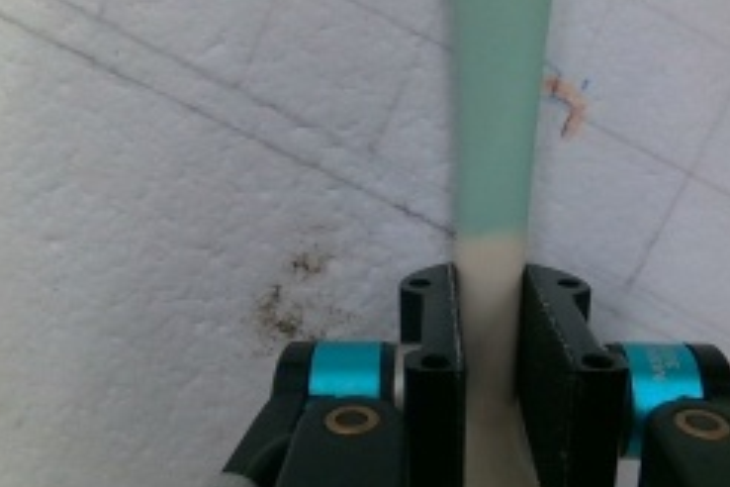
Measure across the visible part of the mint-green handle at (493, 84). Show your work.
Real size ≈ 1.2 cm
Opposite edges: (455, 84), (538, 84)
Size in pixels = 538 - 455 = 83 px
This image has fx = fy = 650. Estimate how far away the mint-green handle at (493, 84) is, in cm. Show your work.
Distance from the camera = focal length * real size / size in pixels = 650 * 1.2 / 83 = 9.4 cm
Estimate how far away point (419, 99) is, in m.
0.102
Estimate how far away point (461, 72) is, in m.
0.093
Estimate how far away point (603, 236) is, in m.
0.105
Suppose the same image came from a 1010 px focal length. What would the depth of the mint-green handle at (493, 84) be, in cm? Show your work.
Distance from the camera = focal length * real size / size in pixels = 1010 * 1.2 / 83 = 14.6 cm
